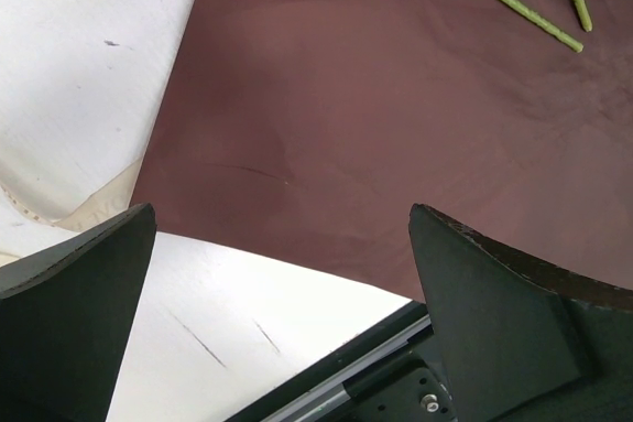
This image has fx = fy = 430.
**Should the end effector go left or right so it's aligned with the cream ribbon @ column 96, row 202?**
I'm going with left.

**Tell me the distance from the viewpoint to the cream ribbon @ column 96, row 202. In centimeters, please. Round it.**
It's 27cm away.

